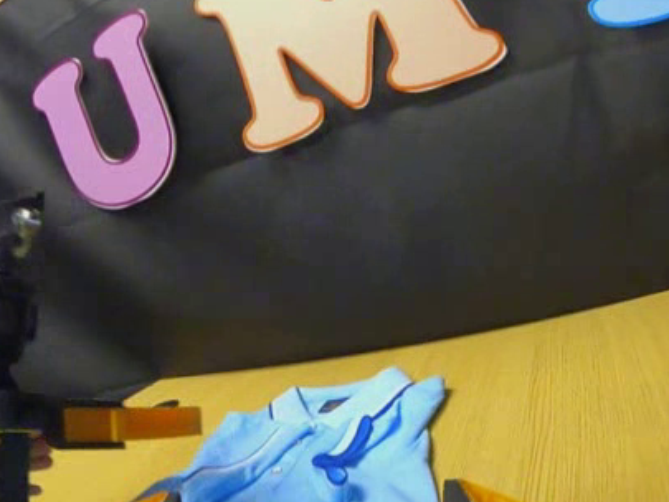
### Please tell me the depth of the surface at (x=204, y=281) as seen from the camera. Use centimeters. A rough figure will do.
Around 78cm

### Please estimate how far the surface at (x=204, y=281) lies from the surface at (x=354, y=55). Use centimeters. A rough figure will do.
Around 43cm

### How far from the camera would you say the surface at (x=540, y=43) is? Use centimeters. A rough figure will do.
Around 58cm

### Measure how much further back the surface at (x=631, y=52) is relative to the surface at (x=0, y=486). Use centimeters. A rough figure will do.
Around 29cm

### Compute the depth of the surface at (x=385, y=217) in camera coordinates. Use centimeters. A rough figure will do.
Around 68cm

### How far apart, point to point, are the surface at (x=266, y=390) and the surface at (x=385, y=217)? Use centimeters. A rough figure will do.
Around 30cm

